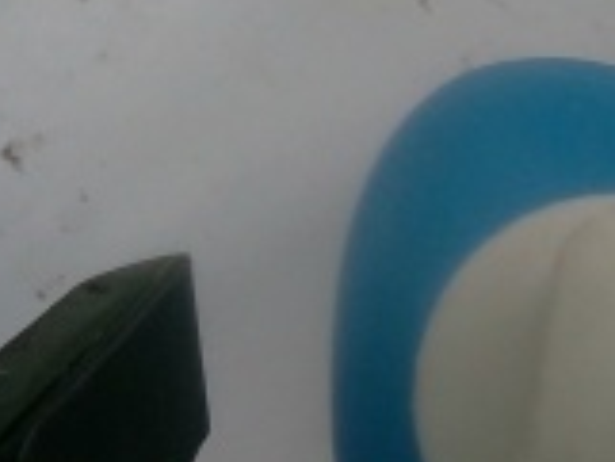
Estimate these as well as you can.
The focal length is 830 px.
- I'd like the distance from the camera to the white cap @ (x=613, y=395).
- 5.4cm
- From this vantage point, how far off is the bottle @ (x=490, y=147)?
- 8.4cm
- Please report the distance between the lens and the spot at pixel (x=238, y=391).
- 25.8cm
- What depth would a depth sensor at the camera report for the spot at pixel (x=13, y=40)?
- 26.9cm
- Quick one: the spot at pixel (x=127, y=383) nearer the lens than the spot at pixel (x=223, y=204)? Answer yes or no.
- Yes
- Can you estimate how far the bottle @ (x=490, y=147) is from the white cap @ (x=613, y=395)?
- 3.6cm
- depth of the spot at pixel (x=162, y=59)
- 26.2cm
